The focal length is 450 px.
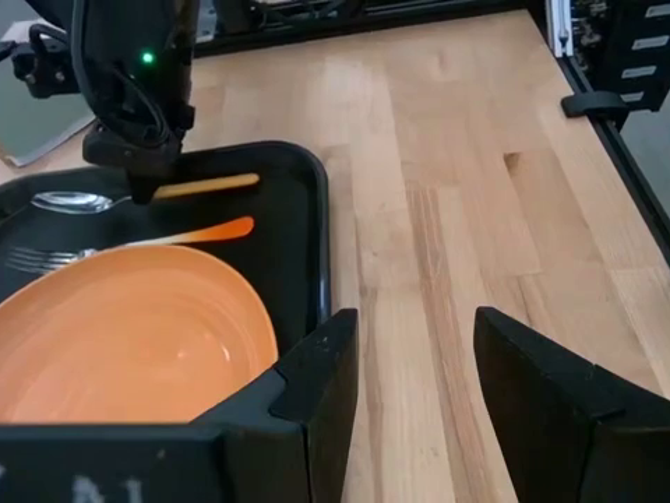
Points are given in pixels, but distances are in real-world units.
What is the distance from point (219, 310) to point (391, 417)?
0.145m

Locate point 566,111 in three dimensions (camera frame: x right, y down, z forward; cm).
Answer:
(21.9, -13.3, 41.0)

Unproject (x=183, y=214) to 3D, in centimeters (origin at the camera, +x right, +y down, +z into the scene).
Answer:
(-13.7, -3.4, 42.6)

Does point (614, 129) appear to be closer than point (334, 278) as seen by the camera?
No

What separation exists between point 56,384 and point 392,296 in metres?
0.250

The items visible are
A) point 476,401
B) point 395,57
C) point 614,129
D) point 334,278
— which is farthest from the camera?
point 395,57

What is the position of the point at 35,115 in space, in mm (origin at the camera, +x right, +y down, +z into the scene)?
(-337, -154, 541)

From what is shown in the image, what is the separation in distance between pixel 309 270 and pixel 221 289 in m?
0.067

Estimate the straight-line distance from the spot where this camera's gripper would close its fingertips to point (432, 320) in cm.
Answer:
21.6

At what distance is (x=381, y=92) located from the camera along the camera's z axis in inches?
18.89

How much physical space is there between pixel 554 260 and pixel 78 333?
364mm

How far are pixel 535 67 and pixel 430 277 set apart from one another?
0.283 meters

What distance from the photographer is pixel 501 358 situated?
0.085 m

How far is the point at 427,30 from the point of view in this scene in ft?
1.756

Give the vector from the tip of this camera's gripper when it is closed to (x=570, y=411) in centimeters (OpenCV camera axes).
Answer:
(1.3, 0.3, -4.7)

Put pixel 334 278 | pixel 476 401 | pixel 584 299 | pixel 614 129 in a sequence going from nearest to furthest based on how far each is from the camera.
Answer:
pixel 476 401, pixel 584 299, pixel 334 278, pixel 614 129

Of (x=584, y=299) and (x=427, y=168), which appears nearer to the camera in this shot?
(x=584, y=299)

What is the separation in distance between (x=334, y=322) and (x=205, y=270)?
26.8cm

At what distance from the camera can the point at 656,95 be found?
597mm

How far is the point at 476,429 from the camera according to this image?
26.8cm

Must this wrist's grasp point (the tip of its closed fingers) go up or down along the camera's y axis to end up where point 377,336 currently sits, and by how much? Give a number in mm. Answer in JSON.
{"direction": "down", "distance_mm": 40}

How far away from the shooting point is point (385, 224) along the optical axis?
0.376 m

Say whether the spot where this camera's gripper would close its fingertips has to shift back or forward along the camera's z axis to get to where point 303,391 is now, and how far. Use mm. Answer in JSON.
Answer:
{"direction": "back", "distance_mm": 42}

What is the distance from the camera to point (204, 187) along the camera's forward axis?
43.3cm

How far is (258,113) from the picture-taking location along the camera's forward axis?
1.626 ft

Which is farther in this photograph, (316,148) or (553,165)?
(316,148)

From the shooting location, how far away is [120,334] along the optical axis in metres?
0.354
